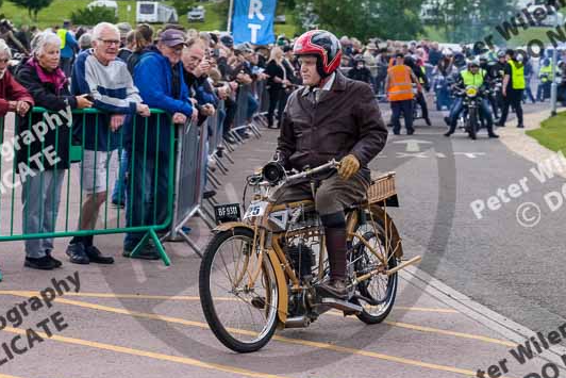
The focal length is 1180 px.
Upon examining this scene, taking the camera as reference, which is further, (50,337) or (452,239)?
(452,239)

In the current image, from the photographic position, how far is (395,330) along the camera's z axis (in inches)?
306

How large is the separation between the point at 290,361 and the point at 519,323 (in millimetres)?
2010

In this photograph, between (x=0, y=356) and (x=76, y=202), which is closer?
(x=0, y=356)

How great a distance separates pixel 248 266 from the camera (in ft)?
23.0

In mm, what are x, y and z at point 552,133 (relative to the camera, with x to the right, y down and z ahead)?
(6284, -1290, 27603)

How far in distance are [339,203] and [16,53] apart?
13.5 meters

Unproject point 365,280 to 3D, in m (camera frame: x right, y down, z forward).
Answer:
(0.55, 0.61, 7.86)

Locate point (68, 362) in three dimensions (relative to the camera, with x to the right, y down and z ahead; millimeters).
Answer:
(-1198, 969, 6599)

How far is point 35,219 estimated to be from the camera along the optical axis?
30.8 ft

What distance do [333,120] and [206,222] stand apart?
4.49 meters

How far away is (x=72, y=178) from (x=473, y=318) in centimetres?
731

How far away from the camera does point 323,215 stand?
23.8 feet

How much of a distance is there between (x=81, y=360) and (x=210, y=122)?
8.47 meters

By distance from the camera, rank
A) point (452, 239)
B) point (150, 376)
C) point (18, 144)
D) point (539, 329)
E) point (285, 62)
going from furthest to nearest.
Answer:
point (285, 62)
point (452, 239)
point (18, 144)
point (539, 329)
point (150, 376)

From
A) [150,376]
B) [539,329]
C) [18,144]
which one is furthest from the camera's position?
[18,144]

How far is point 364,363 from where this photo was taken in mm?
6816

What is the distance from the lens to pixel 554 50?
116ft

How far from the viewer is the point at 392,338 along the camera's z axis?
7537mm

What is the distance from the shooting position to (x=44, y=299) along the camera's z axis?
27.1ft

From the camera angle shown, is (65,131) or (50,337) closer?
(50,337)

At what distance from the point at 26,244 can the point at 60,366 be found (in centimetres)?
317

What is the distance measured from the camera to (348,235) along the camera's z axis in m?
7.62
